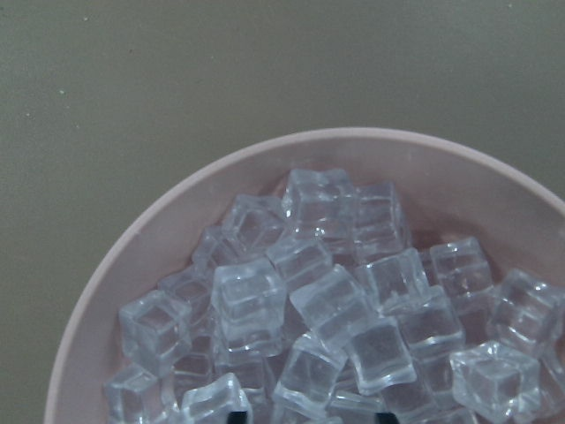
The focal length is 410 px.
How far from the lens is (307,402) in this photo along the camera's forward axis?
0.161 meters

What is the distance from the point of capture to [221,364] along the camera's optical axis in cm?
16.4

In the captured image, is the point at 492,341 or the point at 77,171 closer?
the point at 492,341

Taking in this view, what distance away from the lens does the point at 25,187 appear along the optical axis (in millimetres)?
246

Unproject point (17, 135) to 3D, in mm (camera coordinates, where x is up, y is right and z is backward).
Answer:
(48, -163, -251)

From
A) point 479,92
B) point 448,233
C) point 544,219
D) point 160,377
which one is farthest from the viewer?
point 479,92

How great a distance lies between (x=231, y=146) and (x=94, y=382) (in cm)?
14.3

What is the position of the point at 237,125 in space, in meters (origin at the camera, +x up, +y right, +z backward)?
(0.052, -0.027, -0.243)

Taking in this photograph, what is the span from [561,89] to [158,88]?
0.235 m

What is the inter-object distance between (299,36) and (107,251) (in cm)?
17.1

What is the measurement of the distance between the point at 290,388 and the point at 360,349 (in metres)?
0.031

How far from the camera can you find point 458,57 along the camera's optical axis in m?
0.240

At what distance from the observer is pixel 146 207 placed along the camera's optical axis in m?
0.240

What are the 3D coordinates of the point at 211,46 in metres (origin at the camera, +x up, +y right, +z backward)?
(0.103, -0.044, -0.251)

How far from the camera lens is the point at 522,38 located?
23.9 cm

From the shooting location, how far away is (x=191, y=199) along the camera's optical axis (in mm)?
146

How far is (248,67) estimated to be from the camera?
247 mm

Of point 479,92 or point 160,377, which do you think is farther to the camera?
point 479,92

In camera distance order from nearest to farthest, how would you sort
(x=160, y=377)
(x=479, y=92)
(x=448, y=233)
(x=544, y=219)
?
(x=544, y=219) → (x=160, y=377) → (x=448, y=233) → (x=479, y=92)

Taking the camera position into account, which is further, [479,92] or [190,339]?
[479,92]

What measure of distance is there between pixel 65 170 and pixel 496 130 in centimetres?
25.3

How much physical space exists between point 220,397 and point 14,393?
0.147 meters

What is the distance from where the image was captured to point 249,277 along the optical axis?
0.163 meters
